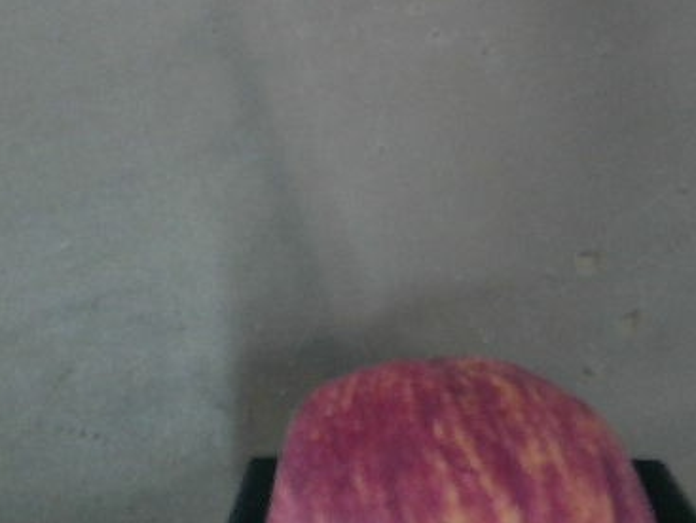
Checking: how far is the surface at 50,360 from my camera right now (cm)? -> 15.8 cm from the camera.
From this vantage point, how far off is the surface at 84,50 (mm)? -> That's 155 mm.
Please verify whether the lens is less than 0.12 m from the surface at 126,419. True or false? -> False
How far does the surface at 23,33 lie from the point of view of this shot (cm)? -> Somewhere near 15.4 cm.
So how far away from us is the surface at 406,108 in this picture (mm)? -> The depth is 156 mm.
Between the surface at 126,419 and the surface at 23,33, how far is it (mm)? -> It comes to 71 mm.
